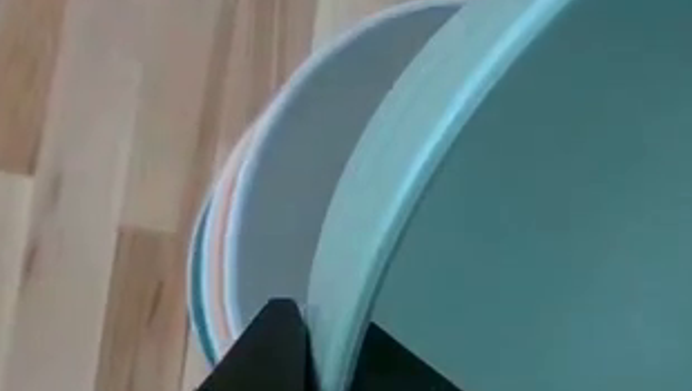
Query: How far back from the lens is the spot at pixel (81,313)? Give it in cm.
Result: 35.2 centimetres
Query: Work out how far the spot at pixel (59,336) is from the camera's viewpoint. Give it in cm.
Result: 34.8 centimetres
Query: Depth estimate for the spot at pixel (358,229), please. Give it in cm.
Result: 9.1 centimetres
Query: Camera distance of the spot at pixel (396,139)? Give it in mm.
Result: 93 millimetres
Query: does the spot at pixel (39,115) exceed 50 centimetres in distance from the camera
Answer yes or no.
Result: no
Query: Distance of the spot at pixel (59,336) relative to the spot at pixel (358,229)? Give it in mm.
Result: 303 millimetres
